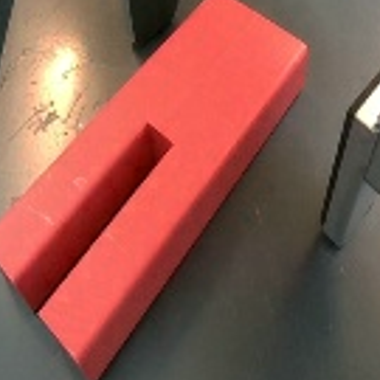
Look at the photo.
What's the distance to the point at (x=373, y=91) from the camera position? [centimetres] Approximately 9.9 cm.
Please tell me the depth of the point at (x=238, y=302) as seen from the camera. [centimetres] 12.2 cm from the camera.
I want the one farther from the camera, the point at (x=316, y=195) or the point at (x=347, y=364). The more distant is the point at (x=316, y=195).
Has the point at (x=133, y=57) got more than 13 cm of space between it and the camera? yes
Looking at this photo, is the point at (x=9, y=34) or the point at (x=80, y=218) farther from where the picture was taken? The point at (x=9, y=34) is the farther one.
